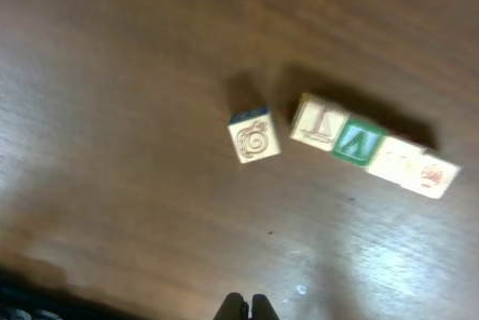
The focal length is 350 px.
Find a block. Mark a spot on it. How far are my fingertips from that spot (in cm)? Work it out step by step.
Where the fingertips would meet: at (244, 311), depth ~ 9.5 cm
Block: at (251, 128), depth ~ 24.9 cm
Ahead = object depth - fingertip depth = 24.9 - 9.5 = 15.4 cm
Right of the fingertips ~ 0.5 cm
Down from the fingertips ~ -7.3 cm
Straight-line distance = sqrt(ahead**2 + right**2 + down**2) = sqrt(15.4**2 + 0.5**2 + (-7.3)**2) = 17.0 cm
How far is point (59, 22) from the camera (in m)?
0.252
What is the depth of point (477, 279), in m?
0.329
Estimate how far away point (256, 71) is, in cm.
26.0
